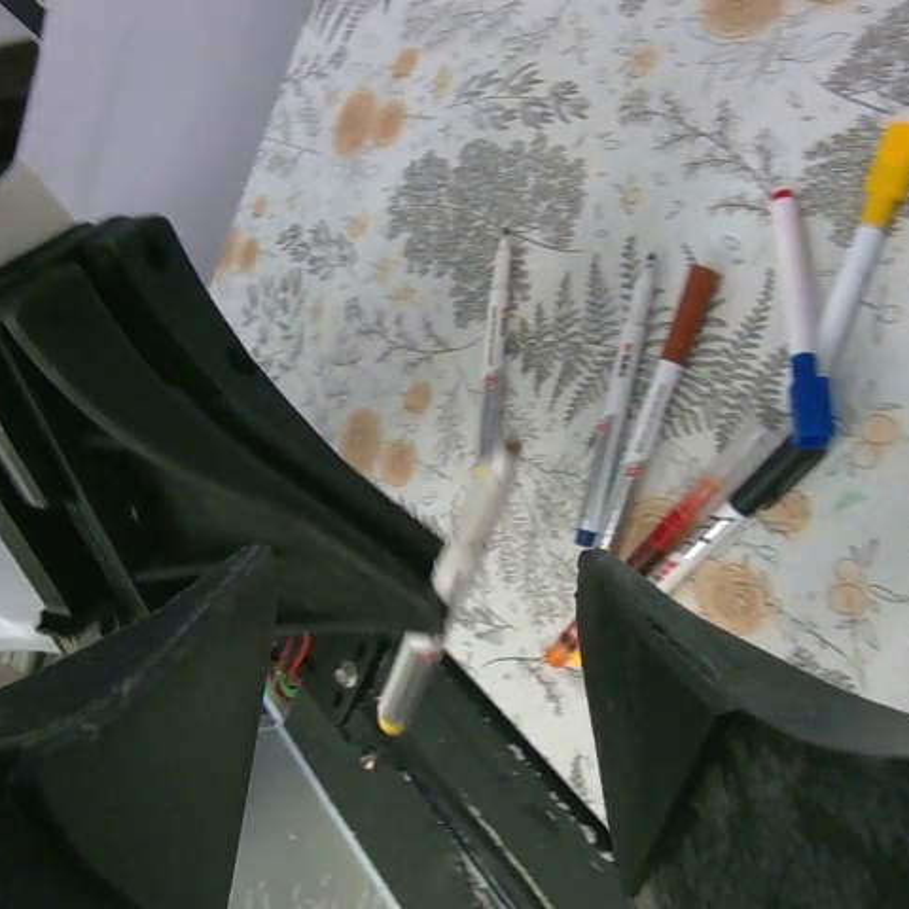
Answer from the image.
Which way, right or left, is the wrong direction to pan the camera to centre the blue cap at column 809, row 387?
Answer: Left
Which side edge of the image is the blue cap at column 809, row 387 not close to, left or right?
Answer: Left
